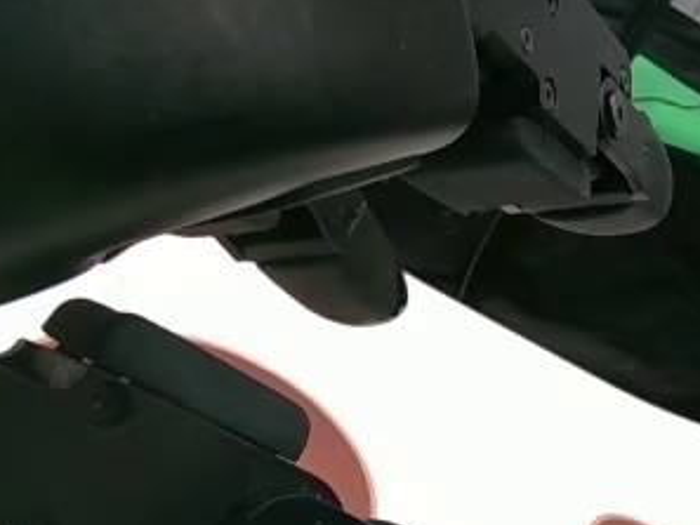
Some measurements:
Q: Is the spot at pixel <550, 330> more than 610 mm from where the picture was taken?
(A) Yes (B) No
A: (A)
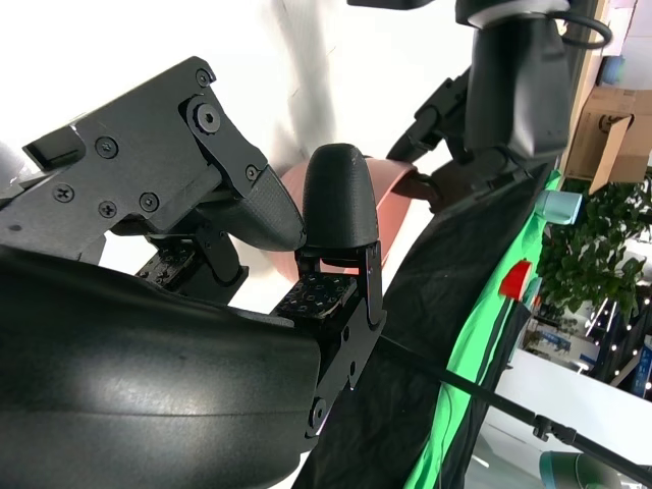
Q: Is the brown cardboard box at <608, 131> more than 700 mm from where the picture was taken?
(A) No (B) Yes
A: (B)
